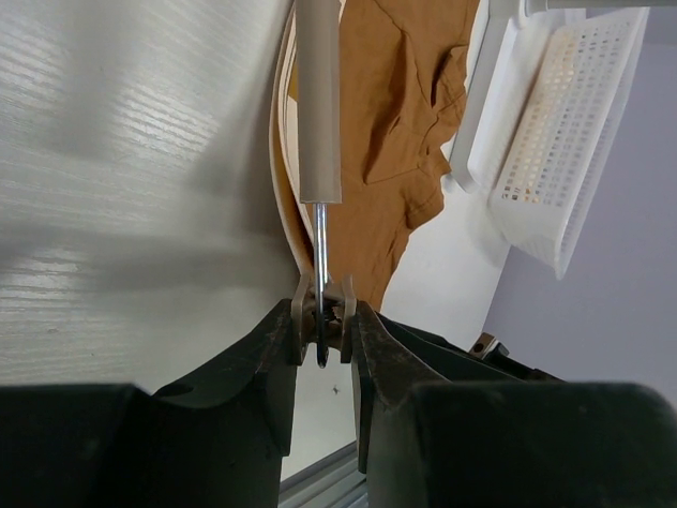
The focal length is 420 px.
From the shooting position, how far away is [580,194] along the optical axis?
710mm

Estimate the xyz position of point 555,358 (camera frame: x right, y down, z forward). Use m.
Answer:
(0.408, 0.196, 0.777)

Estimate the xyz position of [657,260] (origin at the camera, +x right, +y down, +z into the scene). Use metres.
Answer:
(0.556, 0.012, 0.720)

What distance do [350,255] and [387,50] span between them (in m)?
0.14

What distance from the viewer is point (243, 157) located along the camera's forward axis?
201 mm

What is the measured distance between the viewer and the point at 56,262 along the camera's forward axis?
145 millimetres

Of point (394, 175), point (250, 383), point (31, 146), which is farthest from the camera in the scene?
point (394, 175)

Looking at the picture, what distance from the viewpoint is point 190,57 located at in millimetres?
164

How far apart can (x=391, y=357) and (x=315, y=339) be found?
56 millimetres

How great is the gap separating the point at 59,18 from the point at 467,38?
323 millimetres

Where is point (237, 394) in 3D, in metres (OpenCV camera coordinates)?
(-0.017, 0.023, 0.068)

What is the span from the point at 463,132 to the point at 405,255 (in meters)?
0.13

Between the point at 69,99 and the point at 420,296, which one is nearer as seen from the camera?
the point at 69,99

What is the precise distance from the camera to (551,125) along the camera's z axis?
0.54 meters

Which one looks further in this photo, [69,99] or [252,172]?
[252,172]

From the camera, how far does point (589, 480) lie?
29 mm

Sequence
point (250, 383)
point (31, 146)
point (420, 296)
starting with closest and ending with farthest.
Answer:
point (250, 383) < point (31, 146) < point (420, 296)

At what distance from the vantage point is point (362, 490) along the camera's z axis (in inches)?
19.27

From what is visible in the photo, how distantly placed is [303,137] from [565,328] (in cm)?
80.6

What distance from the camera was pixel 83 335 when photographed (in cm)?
16.1

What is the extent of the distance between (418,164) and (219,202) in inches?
7.92

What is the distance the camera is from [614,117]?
0.71 metres

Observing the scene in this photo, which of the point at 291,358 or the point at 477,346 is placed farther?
the point at 477,346
